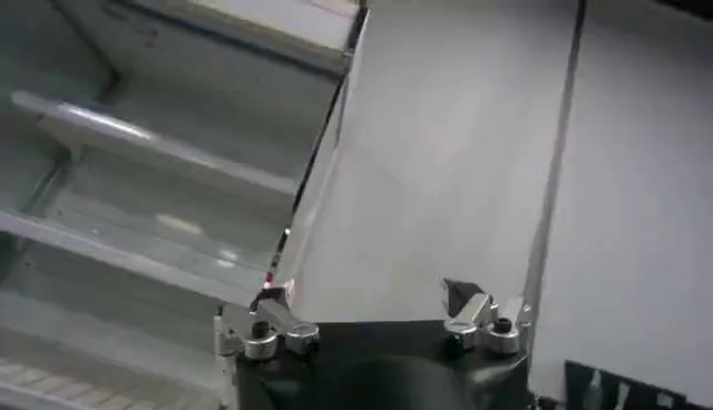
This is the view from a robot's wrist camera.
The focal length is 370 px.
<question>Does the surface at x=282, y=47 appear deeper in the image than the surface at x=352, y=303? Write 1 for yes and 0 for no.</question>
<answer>0</answer>
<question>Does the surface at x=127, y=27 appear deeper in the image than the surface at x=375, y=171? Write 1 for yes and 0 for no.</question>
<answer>0</answer>
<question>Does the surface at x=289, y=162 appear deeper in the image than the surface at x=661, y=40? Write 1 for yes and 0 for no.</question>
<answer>0</answer>
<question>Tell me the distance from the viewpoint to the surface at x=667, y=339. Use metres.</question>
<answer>The surface at x=667, y=339 lies at roughly 1.74m from the camera.</answer>
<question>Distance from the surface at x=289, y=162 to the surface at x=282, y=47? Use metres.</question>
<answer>The real-world distance between the surface at x=282, y=47 and the surface at x=289, y=162 is approximately 0.54m.</answer>
